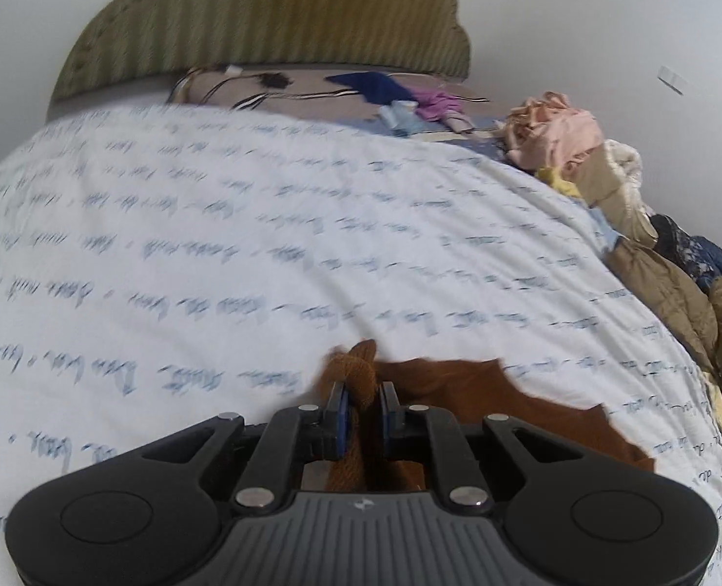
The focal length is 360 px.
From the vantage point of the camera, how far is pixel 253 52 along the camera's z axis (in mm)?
971

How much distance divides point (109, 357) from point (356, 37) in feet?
4.830

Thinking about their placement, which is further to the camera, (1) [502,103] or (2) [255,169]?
(1) [502,103]

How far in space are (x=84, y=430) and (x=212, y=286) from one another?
0.163 metres

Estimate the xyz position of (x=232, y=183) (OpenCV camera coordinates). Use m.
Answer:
(-0.151, -0.129, 0.398)

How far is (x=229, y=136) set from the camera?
461 mm

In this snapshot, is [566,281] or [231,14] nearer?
[566,281]

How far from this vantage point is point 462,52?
5.749ft

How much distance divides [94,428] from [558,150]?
1083 mm

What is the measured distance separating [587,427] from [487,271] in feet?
0.724

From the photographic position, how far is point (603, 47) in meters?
1.337

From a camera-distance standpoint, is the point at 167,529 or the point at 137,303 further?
the point at 137,303

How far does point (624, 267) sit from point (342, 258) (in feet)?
1.526

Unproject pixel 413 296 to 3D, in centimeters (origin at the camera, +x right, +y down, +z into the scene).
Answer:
(5.2, 0.4, 36.1)

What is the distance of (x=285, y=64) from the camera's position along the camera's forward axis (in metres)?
1.094

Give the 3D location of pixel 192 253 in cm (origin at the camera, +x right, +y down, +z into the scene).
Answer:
(-15.6, -3.7, 31.2)

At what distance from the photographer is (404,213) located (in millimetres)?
461

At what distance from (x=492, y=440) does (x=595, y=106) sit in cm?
222.4

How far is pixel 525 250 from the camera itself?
469 mm

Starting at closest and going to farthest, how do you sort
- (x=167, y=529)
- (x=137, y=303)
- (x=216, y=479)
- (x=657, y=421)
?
(x=167, y=529) < (x=216, y=479) < (x=137, y=303) < (x=657, y=421)

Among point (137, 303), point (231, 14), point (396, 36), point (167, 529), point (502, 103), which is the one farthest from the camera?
point (502, 103)

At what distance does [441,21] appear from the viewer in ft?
4.748

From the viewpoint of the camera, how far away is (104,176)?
0.338 meters
